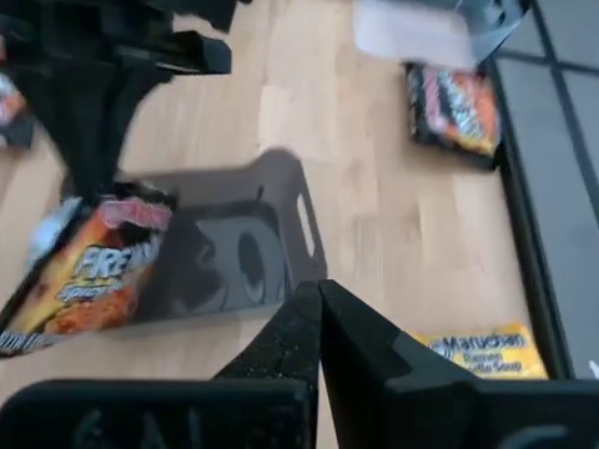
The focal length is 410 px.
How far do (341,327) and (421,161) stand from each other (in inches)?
17.54

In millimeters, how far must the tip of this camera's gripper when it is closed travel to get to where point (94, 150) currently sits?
149

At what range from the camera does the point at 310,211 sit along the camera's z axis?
0.428 metres

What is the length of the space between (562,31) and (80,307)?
105.82 inches

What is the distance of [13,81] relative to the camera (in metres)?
0.176

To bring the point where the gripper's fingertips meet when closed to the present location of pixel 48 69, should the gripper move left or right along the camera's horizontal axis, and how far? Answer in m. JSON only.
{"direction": "left", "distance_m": 0.109}

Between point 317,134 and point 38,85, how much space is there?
13.11 inches

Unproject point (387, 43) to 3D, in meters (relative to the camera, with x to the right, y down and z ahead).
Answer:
(0.121, -0.253, 0.567)

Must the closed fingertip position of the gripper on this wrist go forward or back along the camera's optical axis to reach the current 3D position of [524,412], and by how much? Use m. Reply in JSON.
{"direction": "back", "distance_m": 0.074}

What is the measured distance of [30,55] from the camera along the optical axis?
15.9 cm

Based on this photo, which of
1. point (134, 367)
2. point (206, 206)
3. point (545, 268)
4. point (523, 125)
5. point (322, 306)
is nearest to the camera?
point (322, 306)

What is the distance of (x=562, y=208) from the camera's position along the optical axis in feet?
5.429

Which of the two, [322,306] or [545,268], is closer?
[322,306]

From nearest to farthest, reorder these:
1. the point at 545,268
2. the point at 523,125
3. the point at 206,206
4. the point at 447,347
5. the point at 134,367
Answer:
the point at 134,367
the point at 447,347
the point at 206,206
the point at 545,268
the point at 523,125

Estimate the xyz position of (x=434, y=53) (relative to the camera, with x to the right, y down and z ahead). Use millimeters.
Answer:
(189, -241, 576)

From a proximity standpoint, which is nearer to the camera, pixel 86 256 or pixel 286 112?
pixel 86 256

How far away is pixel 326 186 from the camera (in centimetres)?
44.6

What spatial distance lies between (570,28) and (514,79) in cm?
63.4

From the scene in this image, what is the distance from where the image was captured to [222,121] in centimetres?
45.3

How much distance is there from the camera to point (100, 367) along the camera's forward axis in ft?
1.055

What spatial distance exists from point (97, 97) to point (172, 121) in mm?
260

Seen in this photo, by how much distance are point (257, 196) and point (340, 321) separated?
1.147 feet

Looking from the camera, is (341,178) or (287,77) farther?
(287,77)

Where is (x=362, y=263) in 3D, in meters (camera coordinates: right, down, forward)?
(0.063, 0.040, 0.416)

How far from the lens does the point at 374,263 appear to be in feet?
1.374

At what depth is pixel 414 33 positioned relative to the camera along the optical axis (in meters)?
0.587

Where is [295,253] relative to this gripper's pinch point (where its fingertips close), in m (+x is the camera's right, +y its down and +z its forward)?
(-0.009, 0.010, 0.294)
